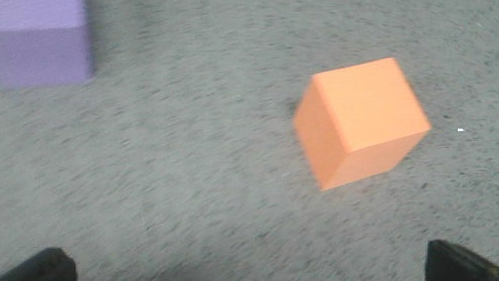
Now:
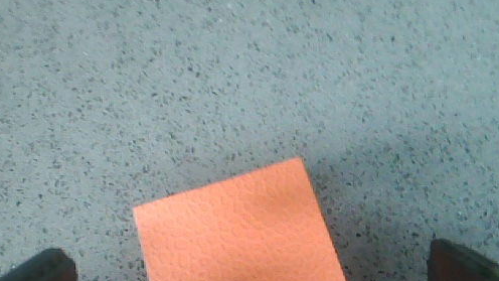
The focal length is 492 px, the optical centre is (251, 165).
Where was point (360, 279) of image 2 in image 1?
hidden
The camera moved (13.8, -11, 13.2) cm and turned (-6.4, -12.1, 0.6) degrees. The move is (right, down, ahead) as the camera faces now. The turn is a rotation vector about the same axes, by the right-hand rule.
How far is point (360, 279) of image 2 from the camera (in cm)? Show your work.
Same point in image 1: hidden, so can't triangulate
Depth by eye: about 21.5 cm
